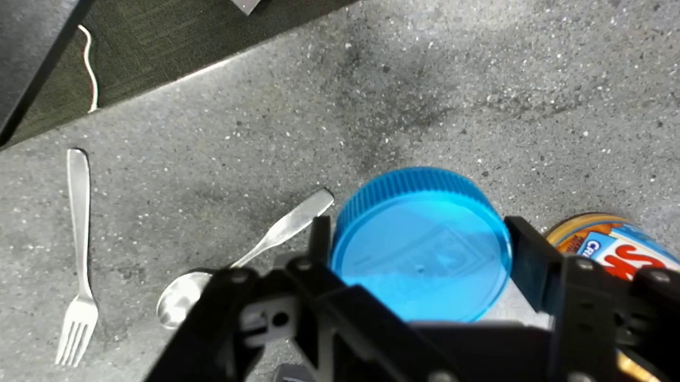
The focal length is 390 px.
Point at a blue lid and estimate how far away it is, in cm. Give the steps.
Position in the image: (421, 240)
Edges: (352, 196), (501, 291)
Span in the image = √((501 − 352)² + (291 − 196)²) = 177 px
Physical span ≈ 6.9 cm
Depth = focal length × physical span ÷ span in the image = 390 × 6.9 ÷ 177 = 15.2 cm
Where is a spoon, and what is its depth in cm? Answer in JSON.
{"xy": [180, 295], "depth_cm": 29.7}
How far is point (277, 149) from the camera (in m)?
0.257
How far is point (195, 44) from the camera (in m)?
1.158
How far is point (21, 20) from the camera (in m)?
0.228
